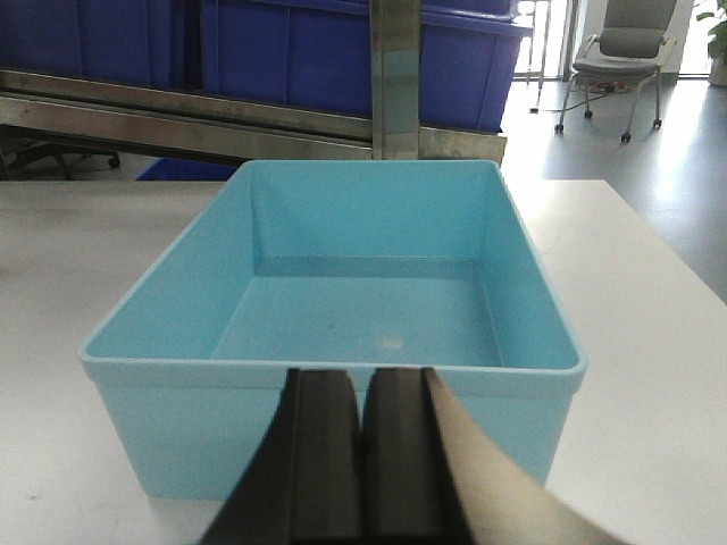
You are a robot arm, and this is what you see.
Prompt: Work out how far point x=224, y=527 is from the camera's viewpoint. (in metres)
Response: 0.069 m

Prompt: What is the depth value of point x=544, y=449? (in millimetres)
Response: 279 mm

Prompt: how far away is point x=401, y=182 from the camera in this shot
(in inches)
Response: 21.2 in

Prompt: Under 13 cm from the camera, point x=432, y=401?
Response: yep

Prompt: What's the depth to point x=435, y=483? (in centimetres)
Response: 8.0 cm

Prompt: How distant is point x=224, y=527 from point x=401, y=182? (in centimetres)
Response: 48.3 cm

